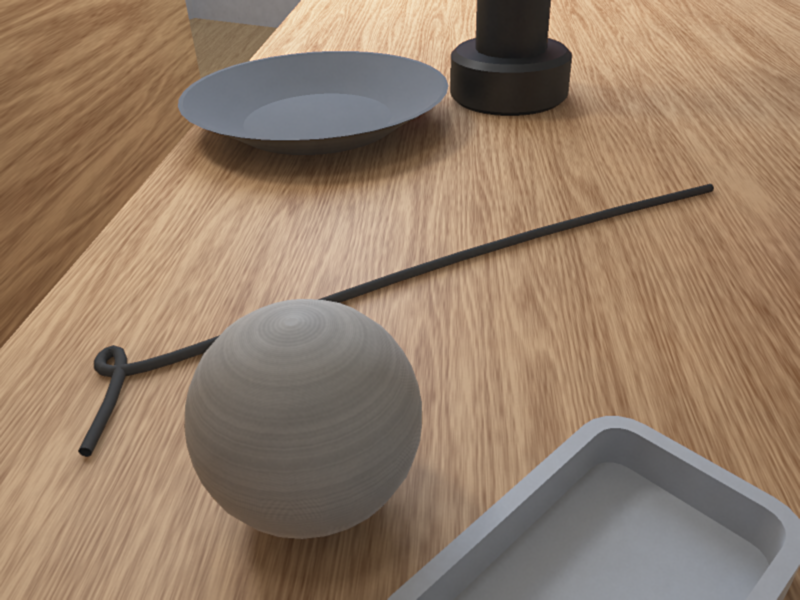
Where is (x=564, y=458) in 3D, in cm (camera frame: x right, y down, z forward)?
(4.8, 4.6, 20.2)

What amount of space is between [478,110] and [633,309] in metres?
0.24

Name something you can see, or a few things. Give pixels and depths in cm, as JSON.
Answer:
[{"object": "ball", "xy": [303, 418], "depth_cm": 16.6}]

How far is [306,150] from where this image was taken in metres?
0.42

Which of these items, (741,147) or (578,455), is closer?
(578,455)

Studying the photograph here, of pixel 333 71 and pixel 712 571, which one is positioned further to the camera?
pixel 333 71

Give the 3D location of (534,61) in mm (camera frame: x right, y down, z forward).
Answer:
(90, -159, 462)

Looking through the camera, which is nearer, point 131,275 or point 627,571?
point 627,571

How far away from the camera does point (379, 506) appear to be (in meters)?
0.19

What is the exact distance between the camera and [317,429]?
0.17 m

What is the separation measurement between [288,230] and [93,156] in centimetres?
57.1

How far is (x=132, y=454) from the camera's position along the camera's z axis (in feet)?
0.77

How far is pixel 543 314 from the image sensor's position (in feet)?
0.95

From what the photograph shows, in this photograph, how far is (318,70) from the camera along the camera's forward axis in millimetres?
529

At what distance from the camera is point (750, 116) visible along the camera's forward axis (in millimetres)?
462

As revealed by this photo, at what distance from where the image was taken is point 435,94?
1.498 ft

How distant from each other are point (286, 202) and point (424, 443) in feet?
0.64

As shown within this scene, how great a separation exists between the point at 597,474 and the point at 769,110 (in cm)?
36.5
